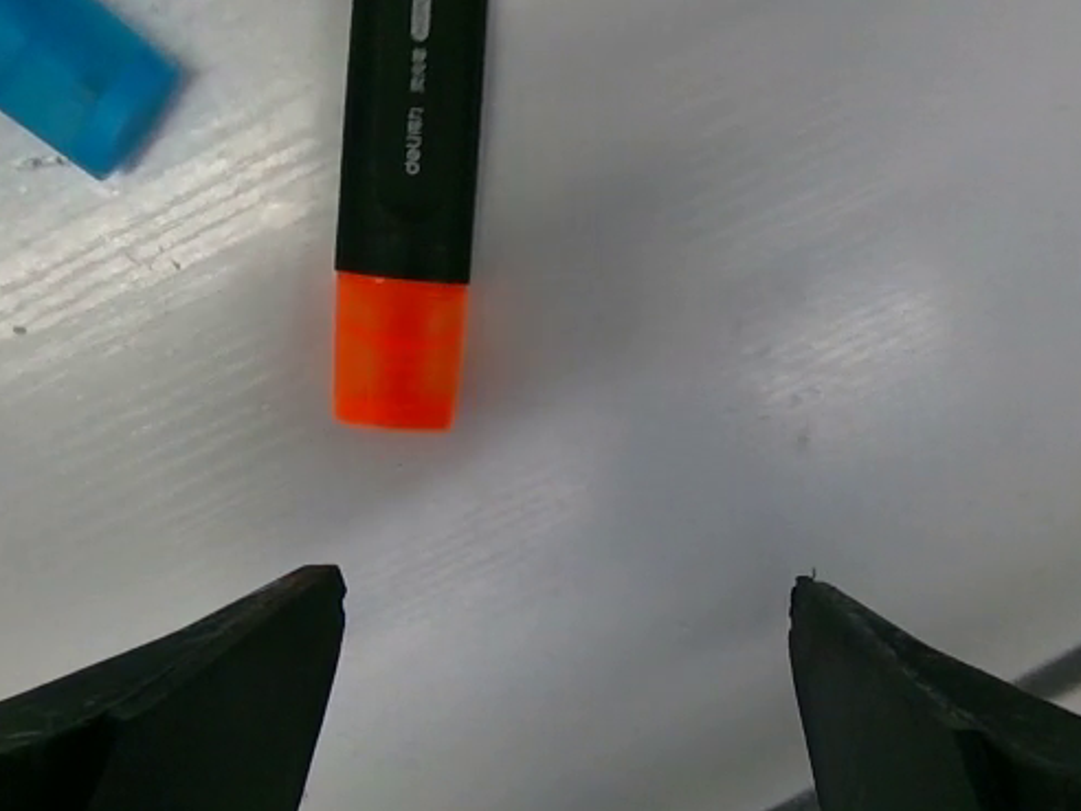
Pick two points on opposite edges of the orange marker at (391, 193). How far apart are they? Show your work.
Actual span ≈ 2.6 cm
Edge pixels: (342, 190), (474, 198)
Apparent span = √((474 - 342)² + (198 - 190)²) = 132 px
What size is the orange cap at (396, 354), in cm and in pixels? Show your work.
Actual span ≈ 3.1 cm
Edge pixels: (389, 428), (404, 279)
Apparent span = √((404 - 389)² + (428 - 279)²) = 150 px
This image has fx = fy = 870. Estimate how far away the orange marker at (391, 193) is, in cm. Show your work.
Distance from the camera = focal length · actual span / apparent span = 870 · 2.6 / 132 = 17.1 cm
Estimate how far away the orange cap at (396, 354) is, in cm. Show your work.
Distance from the camera = focal length · actual span / apparent span = 870 · 3.1 / 150 = 18.0 cm
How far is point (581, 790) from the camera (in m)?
0.247
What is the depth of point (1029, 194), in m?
0.211
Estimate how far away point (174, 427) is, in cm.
18.8
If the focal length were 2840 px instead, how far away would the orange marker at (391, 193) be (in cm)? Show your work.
Distance from the camera = focal length · actual span / apparent span = 2840 · 2.6 / 132 = 55.9 cm
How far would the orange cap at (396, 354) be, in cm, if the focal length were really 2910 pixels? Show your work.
Distance from the camera = focal length · actual span / apparent span = 2910 · 3.1 / 150 = 60.1 cm
